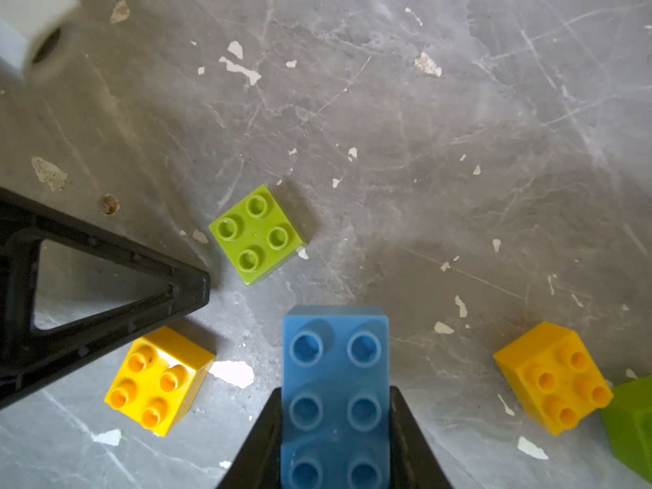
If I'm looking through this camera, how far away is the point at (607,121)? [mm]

143 mm

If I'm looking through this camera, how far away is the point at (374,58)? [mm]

147 mm

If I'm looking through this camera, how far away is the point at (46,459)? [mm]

144 mm

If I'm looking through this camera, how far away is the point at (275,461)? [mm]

74 mm

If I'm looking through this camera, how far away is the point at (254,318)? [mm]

143 mm

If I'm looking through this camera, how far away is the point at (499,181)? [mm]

143 mm

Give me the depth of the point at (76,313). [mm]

146 mm

